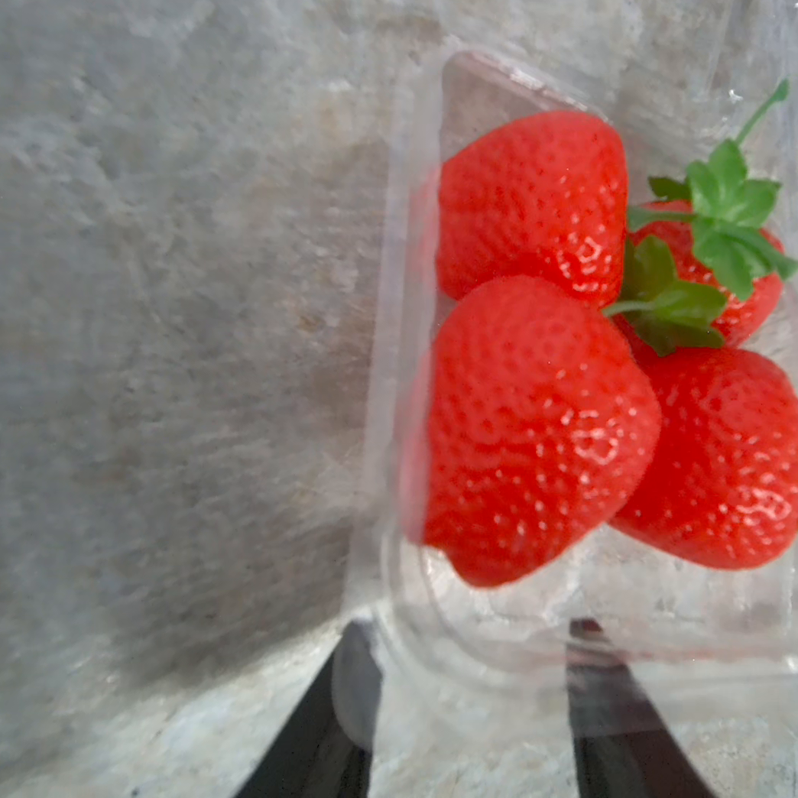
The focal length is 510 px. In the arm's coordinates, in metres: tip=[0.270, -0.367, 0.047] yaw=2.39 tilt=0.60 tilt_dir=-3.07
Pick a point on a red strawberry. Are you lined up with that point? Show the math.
Red strawberry: pixel (545, 410)
Where the gripper would land if lowered straight down: (419, 565)
Error right in the picture ≈ 0.005 m
Error up in the picture ≈ 0.042 m
Picture right, in the arm's axes = (cos(yaw), sin(yaw)) = (cos(2.39), sin(2.39)) = (-0.731, 0.683)
Picture up, in the arm's axes = (-sin(yaw), cos(yaw)) = (-0.683, -0.731)
Move = error right × picture right + error up × picture up = 0.005 × (-0.731, 0.683) + 0.042 × (-0.683, -0.731) = (-0.032, -0.027) m
Goal = tip + move = (0.270, -0.367) + (-0.032, -0.027) = (0.238, -0.394) m
Length of the move = √((-0.032)² + (-0.027)²) = 0.042 m
Lined up (within 0.02 m)? 0.042 ≥ 0.02, so no
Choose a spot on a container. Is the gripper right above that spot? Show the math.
Container: pixel (632, 19)
Where the gripper would land if lowered straight down: (419, 565)
Error right in the picture ≈ 0.060 m
Error up in the picture ≈ 0.132 m
Picture right, in the arm's axes = (cos(yaw), sin(yaw)) = (cos(2.39), sin(2.39)) = (-0.731, 0.683)
Picture up, in the arm's axes = (-sin(yaw), cos(yaw)) = (-0.683, -0.731)
Move = error right × picture right + error up × picture up = 0.060 × (-0.731, 0.683) + 0.132 × (-0.683, -0.731) = (-0.134, -0.056) m
Goal = tip + move = (0.270, -0.367) + (-0.134, -0.056) = (0.136, -0.423) m
Length of the move = √((-0.134)² + (-0.056)²) = 0.145 m
Lined up (within 0.02 m)? 0.145 ≥ 0.02, so no
